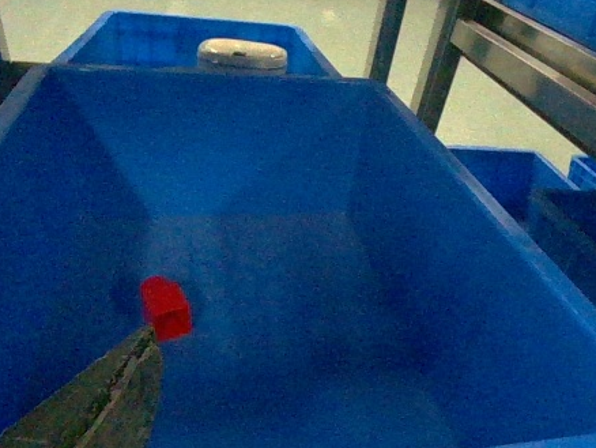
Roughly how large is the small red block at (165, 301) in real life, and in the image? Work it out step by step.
Physical size ≈ 5.6 cm
Opposite edges: (161, 276), (171, 340)
Size in the image = √((171 - 161)² + (340 - 276)²) = 65 px
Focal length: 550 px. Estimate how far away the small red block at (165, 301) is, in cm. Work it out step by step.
Depth = focal length · physical size / size in the image = 550 · 5.6 / 65 = 47.4 cm
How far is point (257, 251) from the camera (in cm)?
59.9
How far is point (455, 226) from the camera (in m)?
0.423
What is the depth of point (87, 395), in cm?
7.7
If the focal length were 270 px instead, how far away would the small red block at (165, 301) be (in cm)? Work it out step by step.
Depth = focal length · physical size / size in the image = 270 · 5.6 / 65 = 23.3 cm
